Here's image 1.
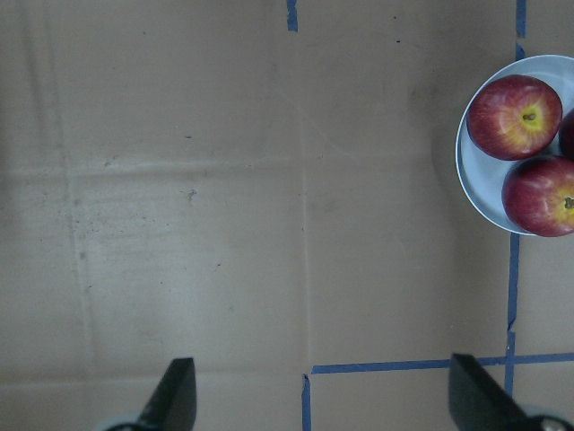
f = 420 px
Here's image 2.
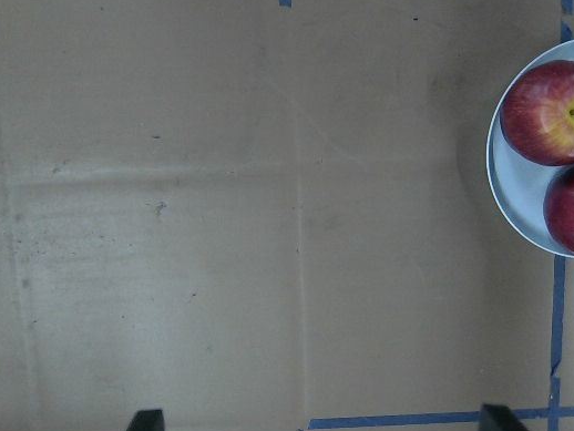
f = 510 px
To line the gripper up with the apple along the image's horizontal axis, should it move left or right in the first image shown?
right
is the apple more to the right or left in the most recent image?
right
